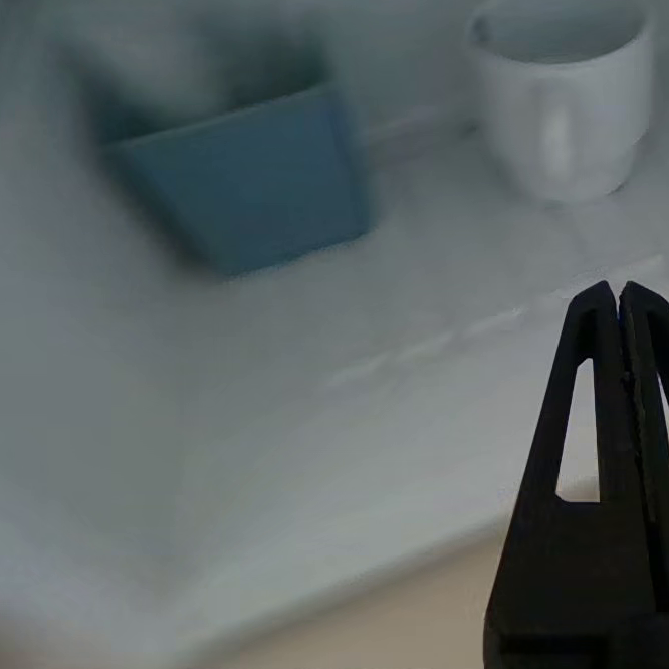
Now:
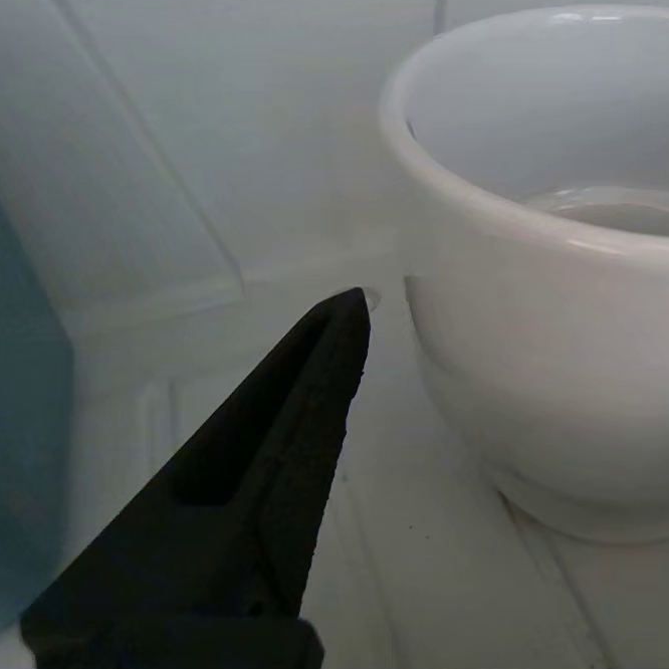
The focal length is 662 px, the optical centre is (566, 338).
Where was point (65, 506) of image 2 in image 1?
[372, 200]
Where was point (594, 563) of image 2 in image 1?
[592, 205]
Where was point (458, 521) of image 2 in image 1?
[536, 195]
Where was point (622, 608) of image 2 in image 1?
[602, 218]
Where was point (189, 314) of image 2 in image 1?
[403, 125]
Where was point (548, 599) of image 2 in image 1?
[573, 216]
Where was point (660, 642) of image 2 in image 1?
[616, 226]
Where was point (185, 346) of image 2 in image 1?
[405, 139]
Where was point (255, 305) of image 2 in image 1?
[434, 119]
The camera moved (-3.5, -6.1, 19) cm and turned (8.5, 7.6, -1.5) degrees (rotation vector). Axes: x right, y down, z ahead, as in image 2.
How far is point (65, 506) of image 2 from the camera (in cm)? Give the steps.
Same point in image 1: (372, 200)
Lens distortion: small
Corrected for the turn = (372, 200) rotated by (-8.5, -7.6, 1.5) degrees = (280, 290)
Shift in y = 290 - 506 = -216 px
Pixels from centre = 290 - 338 = -48 px
Depth = (focal length * move down - pixels from centre * move ahead) / shift = (662 * (-6.1) - (-48) * 19) / (-216) = (-4038.2 - (-912)) / (-216) = -3126.2 / (-216) = 14.5 cm
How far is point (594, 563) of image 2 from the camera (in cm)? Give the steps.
Same point in image 1: (592, 205)
Lens distortion: small
Corrected for the turn = (592, 205) rotated by (-8.5, -7.6, 1.5) degrees = (506, 304)
Shift in y = 304 - 563 = -259 px
Pixels from centre = 304 - 338 = -34 px
Depth = (focal length * move down - pixels from centre * move ahead) / shift = (662 * (-6.1) - (-34) * 19) / (-259) = (-4038.2 - (-646)) / (-259) = -3392.2 / (-259) = 13.1 cm
